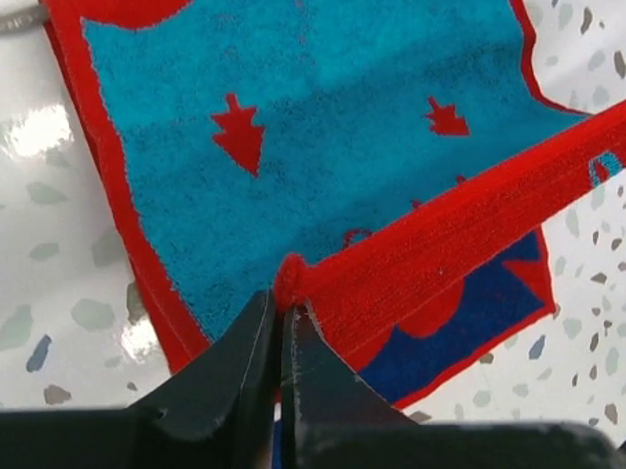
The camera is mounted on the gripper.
Compare the depth of the spot at pixel 237,105 and the spot at pixel 583,109; which is closer to the camera?
the spot at pixel 237,105

the depth at the spot at pixel 61,305?
0.234 m

What's the straight distance from the spot at pixel 237,105 over to the spot at pixel 583,109?
0.263 m

Range to the spot at pixel 240,217?
0.256 m

Distance of the spot at pixel 171,233 from the lens?
0.243 m

Between the spot at pixel 153,79 and the spot at pixel 571,258, which is nearer the lens?
the spot at pixel 153,79

